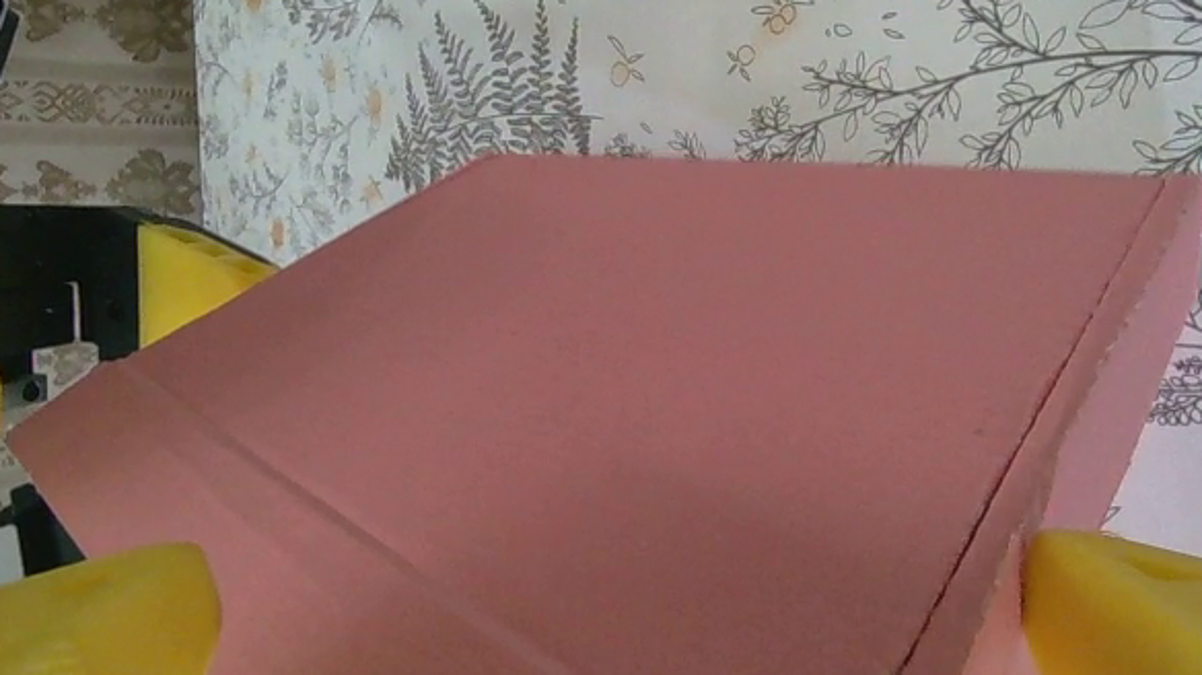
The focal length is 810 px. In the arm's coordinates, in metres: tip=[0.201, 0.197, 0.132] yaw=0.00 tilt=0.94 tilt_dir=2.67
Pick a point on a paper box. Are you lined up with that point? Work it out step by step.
Paper box: at (602, 459)
Where the gripper would land if lowered straight down: (615, 575)
Error right in the picture: about -0.016 m
Error up in the picture: about 0.008 m
Picture right, in the arm's axes = (cos(yaw), sin(yaw)) = (cos(0.00), sin(0.00)) = (1.000, 0.000)
Picture up, in the arm's axes = (-sin(yaw), cos(yaw)) = (0.000, 1.000)
Move = error right * picture right + error up * picture up = -0.016 * (1.000, 0.000) + 0.008 * (0.000, 1.000) = (-0.016, 0.008) m
Target = tip + move = (0.201, 0.197) + (-0.016, 0.008) = (0.185, 0.205) m
Length of the move = sqrt((-0.016)^2 + 0.008^2) = 0.018 m
Lined up (within 0.02 m)? 0.018 < 0.02, so yes
